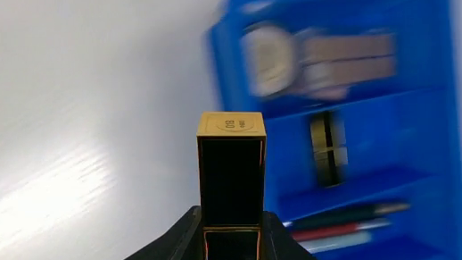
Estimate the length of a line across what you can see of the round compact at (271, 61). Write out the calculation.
Actual span ≈ 5.4 cm
Endpoints: (265, 24), (276, 92)
Span in the image = sqrt((276 - 265)^2 + (92 - 24)^2) = 69 px
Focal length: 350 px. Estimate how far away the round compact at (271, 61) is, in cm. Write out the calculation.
Distance from the camera = focal length * actual span / span in the image = 350 * 5.4 / 69 = 27.4 cm
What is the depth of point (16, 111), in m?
0.265
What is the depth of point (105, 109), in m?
0.285
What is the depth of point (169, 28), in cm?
29.2
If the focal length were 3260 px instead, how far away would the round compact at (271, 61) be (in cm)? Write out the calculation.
Distance from the camera = focal length * actual span / span in the image = 3260 * 5.4 / 69 = 255.1 cm
